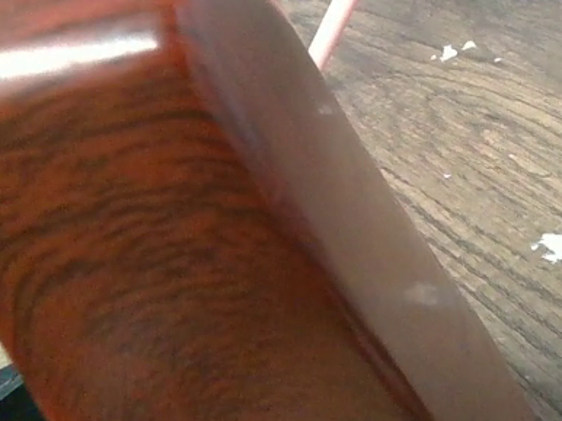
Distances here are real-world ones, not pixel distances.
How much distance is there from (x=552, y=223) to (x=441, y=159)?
68mm

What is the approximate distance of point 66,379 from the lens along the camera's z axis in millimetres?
58

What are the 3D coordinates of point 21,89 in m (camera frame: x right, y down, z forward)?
(-0.019, -0.009, 0.042)

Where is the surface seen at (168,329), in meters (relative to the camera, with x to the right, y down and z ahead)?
(-0.010, 0.011, 0.055)

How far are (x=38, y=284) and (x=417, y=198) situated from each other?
0.247 meters

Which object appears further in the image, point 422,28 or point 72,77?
point 422,28

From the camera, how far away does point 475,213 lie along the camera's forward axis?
0.870 feet

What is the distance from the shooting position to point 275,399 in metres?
0.062

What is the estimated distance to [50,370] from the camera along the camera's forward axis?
58 mm

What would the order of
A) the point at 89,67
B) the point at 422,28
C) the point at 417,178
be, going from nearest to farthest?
the point at 89,67
the point at 417,178
the point at 422,28

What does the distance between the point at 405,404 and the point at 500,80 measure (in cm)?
30.3

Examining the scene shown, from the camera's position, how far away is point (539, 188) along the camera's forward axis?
26.4 cm

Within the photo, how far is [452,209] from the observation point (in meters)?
0.271

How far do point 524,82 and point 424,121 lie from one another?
6.6cm

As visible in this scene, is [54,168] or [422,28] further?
[422,28]

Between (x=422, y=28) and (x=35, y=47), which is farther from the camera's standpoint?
(x=422, y=28)

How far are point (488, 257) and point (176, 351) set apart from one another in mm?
216

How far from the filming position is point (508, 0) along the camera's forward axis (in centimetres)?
37.7

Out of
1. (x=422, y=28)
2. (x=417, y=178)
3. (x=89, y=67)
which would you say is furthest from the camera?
(x=422, y=28)

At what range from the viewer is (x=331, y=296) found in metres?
0.054

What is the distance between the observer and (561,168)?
0.881 ft

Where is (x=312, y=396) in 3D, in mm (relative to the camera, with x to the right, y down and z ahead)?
(3, 20, 62)

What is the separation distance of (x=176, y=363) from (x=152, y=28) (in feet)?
0.108
